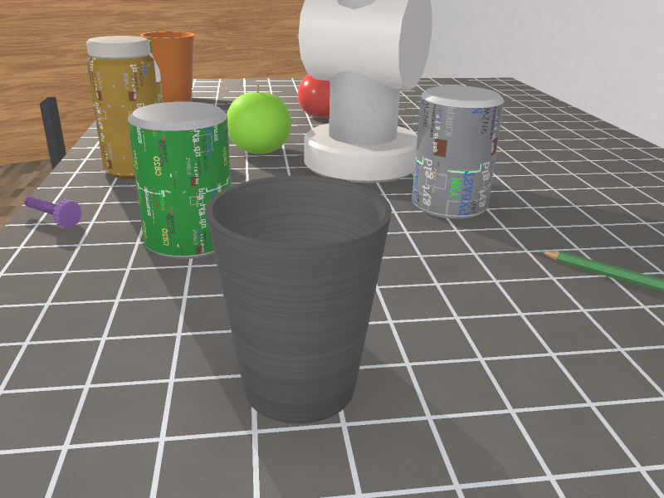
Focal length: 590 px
Tell me how far it is between the cup near 299,287 and the bolt near 61,211. Use metres.
Answer:
0.332 meters
Roughly how far is the can near 456,150 from the spot at 540,251 in the actual scene (metres)?
Answer:
It's about 0.115 meters.
the cup near 299,287 or the bolt near 61,211 nearer to camera
Answer:
The cup is closer.
For this image, determine the depth of the can near 456,150. Use metres.
Answer:
The can near 456,150 sits about 0.525 meters away.
